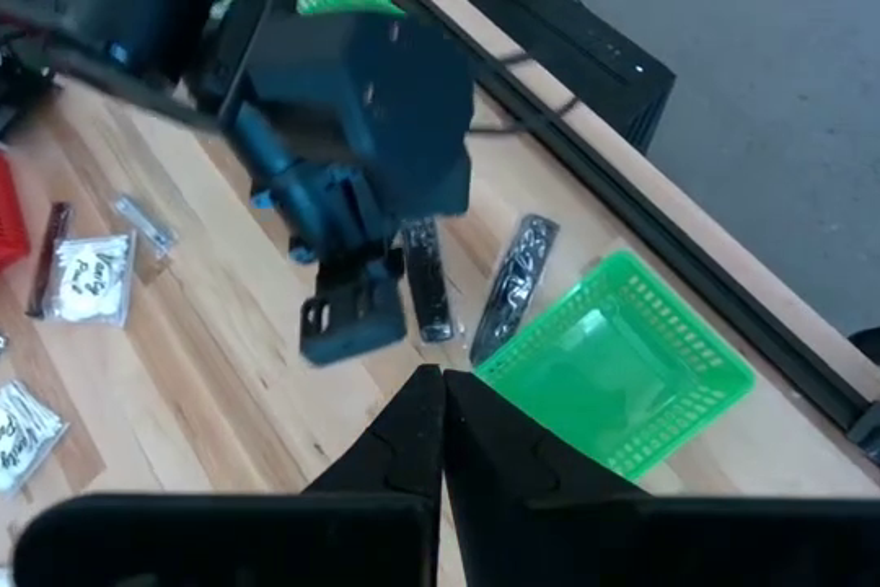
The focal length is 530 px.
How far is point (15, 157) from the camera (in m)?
0.604
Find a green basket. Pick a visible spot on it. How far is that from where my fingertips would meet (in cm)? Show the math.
Where the fingertips would meet: pixel (442, 386), depth ≈ 10.9 cm
Green basket: pixel (616, 369), depth ≈ 38.4 cm
Ahead = object depth − fingertip depth = 38.4 − 10.9 = 27.5 cm
Right of the fingertips ≈ 15.4 cm
Down from the fingertips ≈ 3.5 cm
Total distance = √(ahead² + right² + down²) = √(27.5² + 15.4² + 3.5²) = 31.7 cm
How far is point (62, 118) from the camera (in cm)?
59.2
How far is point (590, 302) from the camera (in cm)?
37.9
